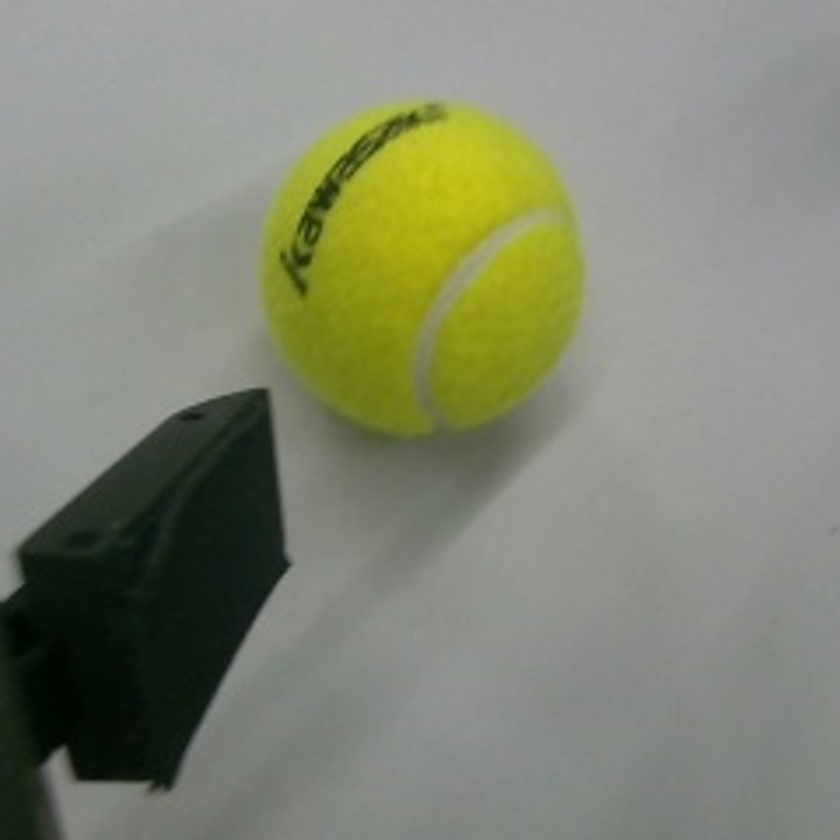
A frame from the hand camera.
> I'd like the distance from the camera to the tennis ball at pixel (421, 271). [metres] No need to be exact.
Approximately 0.13 m.
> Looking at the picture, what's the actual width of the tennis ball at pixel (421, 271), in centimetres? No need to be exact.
I'd put it at 6 cm.
